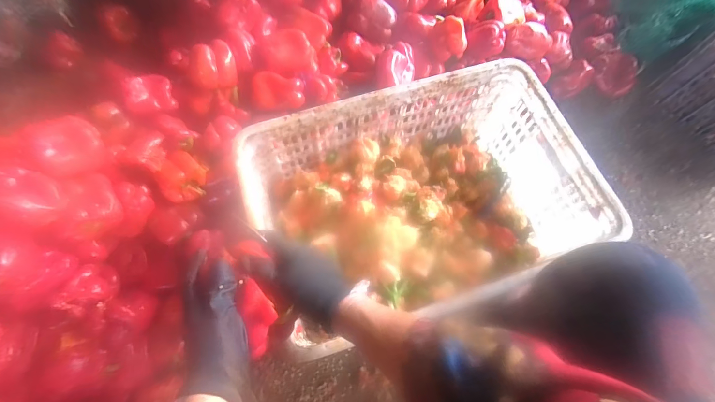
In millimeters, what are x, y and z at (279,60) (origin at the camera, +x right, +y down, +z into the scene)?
(-168, -303, 734)

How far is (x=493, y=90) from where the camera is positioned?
25.62 inches

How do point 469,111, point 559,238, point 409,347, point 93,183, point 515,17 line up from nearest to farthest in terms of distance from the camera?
1. point 409,347
2. point 93,183
3. point 559,238
4. point 469,111
5. point 515,17

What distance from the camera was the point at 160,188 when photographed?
0.611m

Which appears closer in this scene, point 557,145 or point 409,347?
point 409,347

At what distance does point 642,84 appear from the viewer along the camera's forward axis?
1.036m

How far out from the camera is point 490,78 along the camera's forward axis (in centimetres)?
61.4

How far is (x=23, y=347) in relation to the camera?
54.4cm

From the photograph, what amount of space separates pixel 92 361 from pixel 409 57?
2.874 ft

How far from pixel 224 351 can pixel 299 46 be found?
0.628 metres

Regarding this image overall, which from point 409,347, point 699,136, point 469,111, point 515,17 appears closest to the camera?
point 409,347

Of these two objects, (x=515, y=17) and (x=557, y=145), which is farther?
(x=515, y=17)

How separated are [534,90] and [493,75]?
74mm

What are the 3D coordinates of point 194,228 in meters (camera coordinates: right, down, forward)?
(-0.309, 0.052, 0.645)

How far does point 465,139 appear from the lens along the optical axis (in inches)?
28.10

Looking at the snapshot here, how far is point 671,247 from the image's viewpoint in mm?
778

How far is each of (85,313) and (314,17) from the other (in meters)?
0.733

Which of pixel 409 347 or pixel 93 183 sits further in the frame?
pixel 93 183

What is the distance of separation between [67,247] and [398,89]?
1.952ft

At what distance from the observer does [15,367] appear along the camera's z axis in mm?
539

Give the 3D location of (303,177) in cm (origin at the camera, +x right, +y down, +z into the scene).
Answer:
(-10.6, -4.7, 66.0)

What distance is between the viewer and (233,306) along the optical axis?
362 mm

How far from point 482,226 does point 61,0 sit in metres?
1.131
